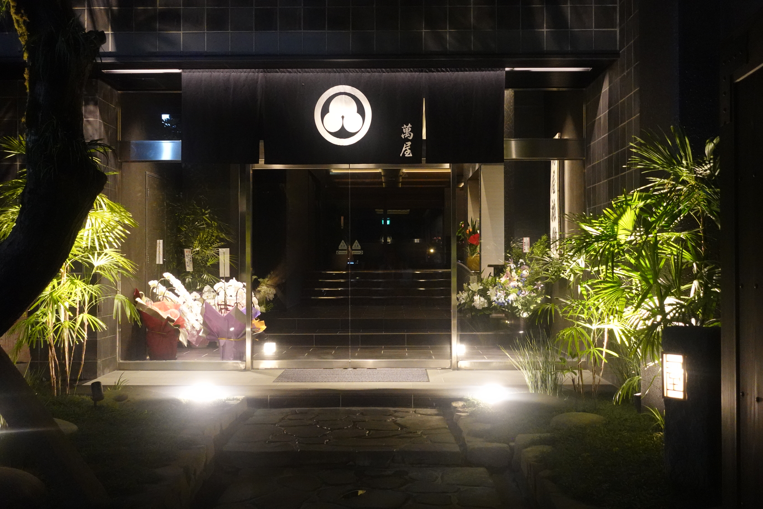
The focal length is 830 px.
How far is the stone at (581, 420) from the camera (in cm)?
580.0
